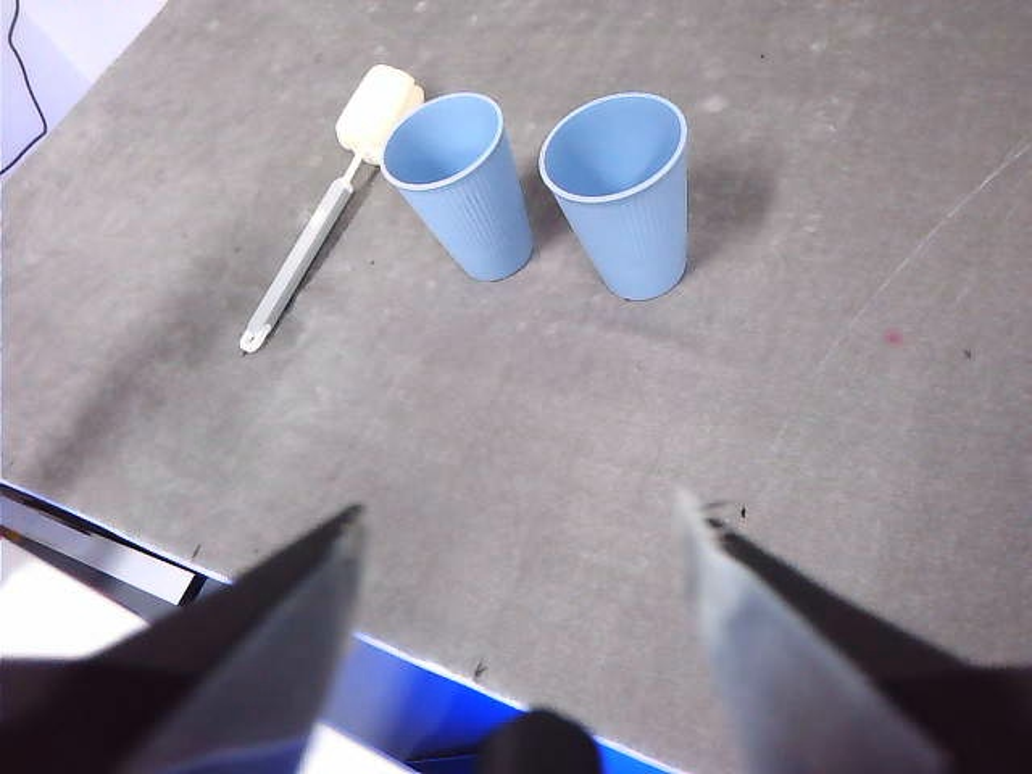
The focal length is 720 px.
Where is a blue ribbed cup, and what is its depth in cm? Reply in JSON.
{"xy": [489, 210], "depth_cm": 46.1}
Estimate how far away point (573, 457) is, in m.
0.43
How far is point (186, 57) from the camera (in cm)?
85.4
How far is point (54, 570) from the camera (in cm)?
52.2
